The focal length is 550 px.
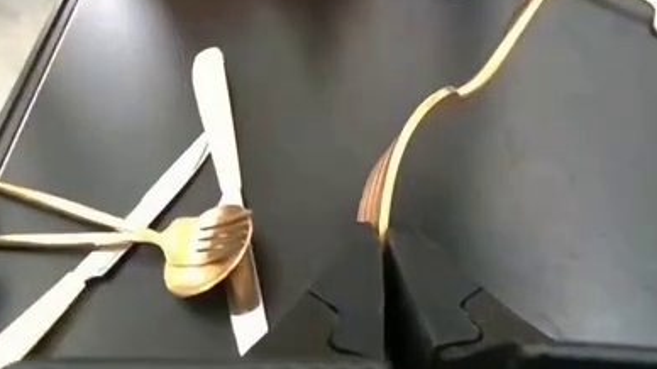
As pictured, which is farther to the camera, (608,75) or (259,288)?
(608,75)

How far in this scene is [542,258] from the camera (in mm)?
239

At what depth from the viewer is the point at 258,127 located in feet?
1.033

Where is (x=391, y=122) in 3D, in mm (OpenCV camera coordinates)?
(34, -34, 299)

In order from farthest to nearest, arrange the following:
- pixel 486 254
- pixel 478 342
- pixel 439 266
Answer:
pixel 486 254
pixel 439 266
pixel 478 342

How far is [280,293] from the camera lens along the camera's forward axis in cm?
25.3

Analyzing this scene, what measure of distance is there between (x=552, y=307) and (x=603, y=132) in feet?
0.317

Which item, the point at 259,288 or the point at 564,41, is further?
the point at 564,41

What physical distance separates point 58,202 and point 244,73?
0.133 metres

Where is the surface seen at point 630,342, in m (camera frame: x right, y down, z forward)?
(0.115, 0.060, 0.214)

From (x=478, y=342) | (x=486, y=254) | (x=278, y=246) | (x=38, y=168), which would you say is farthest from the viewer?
(x=38, y=168)

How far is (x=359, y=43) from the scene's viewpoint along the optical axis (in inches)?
13.42

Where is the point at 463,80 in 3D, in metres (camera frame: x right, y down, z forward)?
(0.075, -0.059, 0.307)

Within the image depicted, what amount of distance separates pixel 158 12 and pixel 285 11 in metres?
0.104

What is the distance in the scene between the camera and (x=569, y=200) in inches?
9.93

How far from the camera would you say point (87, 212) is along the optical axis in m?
0.295

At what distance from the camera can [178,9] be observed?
40.1 cm

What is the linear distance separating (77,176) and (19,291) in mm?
72

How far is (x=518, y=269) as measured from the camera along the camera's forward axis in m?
0.239

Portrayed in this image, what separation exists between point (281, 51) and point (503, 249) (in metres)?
0.188

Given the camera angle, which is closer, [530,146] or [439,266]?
[439,266]

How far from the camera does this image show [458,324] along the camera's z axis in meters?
0.068

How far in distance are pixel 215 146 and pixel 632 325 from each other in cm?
21.4
